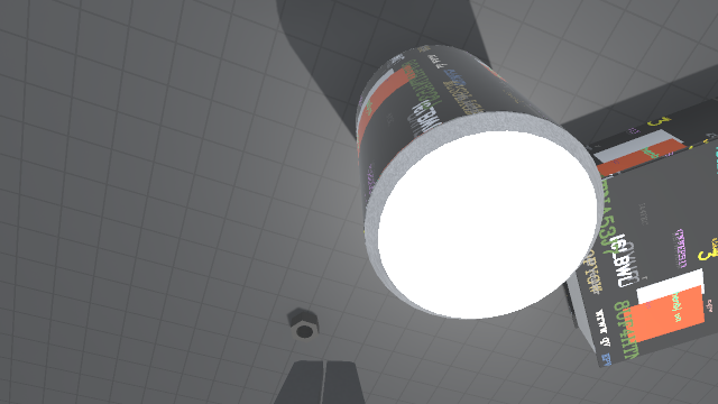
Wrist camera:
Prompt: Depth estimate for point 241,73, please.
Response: 0.228 metres

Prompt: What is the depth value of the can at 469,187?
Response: 0.137 metres

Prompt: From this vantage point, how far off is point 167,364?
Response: 0.315 metres

